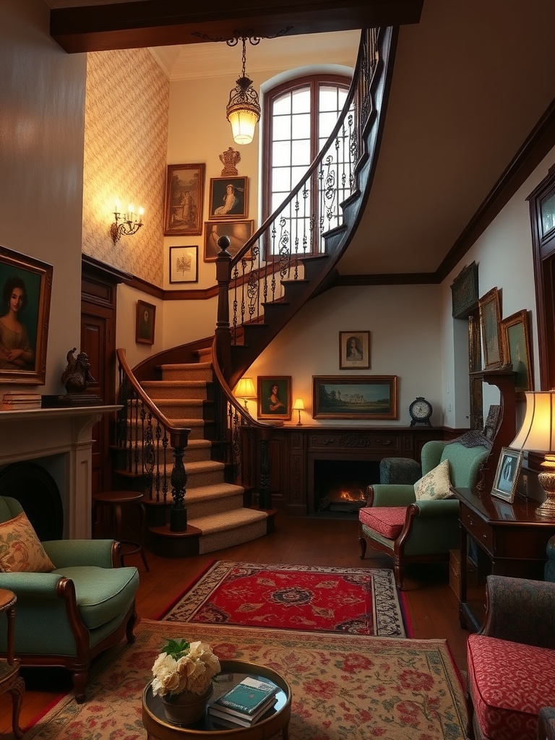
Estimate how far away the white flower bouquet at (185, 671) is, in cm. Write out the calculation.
Edge pixels: (151, 668), (220, 668)
Physical size: about 24.4 cm
Size in pixels = 220 - 151 = 69 px
Focal length: about 550 px
Distance = focal length * physical size / size in pixels = 550 * 24.4 / 69 = 194.5 cm
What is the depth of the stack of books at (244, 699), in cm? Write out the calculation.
Edge pixels: (222, 720), (273, 683)
Physical size: about 22.6 cm
Size in pixels = sqrt((273 - 222)^2 + (720 - 683)^2) = 63 px
Distance = focal length * physical size / size in pixels = 550 * 22.6 / 63 = 197.3 cm
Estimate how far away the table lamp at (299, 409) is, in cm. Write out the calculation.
Edge pixels: (298, 398), (298, 425)
Physical size: about 35.2 cm
Size in pixels = 425 - 398 = 27 px
Distance = focal length * physical size / size in pixels = 550 * 35.2 / 27 = 717.0 cm
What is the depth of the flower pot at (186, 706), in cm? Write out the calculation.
Edge pixels: (161, 703), (213, 689)
Physical size: about 18.5 cm
Size in pixels = sqrt((213 - 161)^2 + (703 - 689)^2) = 54 px
Distance = focal length * physical size / size in pixels = 550 * 18.5 / 54 = 188.4 cm
